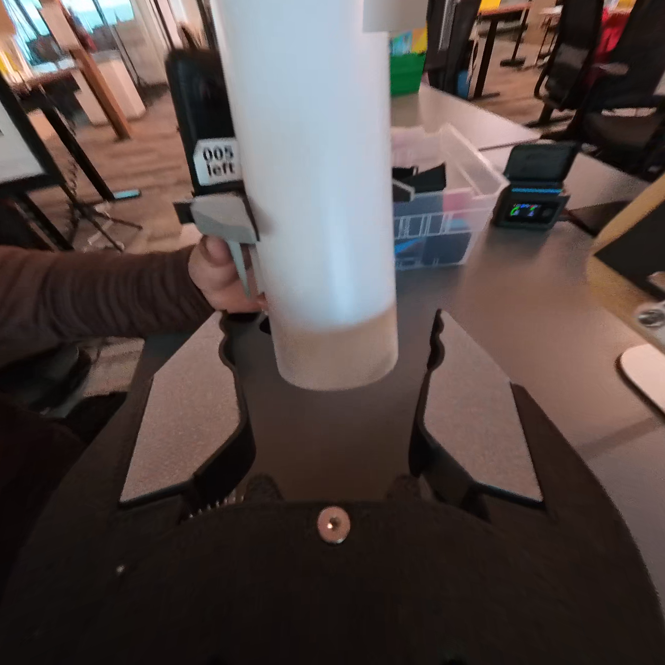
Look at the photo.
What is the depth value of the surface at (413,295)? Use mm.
330 millimeters.
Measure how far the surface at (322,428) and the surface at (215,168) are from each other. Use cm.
22.9 centimeters.
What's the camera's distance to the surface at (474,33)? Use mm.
3442 millimeters.
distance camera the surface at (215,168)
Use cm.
22.2 centimeters.
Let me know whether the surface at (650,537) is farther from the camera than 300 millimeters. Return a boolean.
False
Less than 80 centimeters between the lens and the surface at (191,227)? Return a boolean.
True
